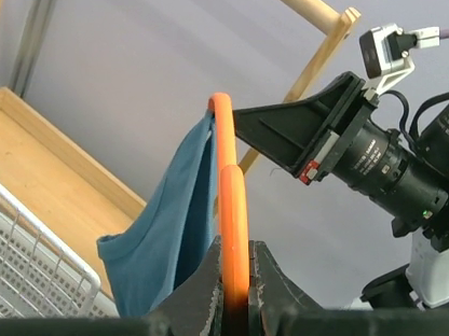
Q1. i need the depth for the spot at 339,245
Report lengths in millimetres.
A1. That's 824 millimetres.

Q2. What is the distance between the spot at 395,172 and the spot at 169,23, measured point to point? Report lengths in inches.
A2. About 24.1 inches apart.

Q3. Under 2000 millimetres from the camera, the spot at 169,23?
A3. Yes

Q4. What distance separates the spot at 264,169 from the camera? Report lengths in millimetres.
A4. Estimated at 846 millimetres.

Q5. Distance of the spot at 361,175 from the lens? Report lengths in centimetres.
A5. Around 36.3 centimetres.

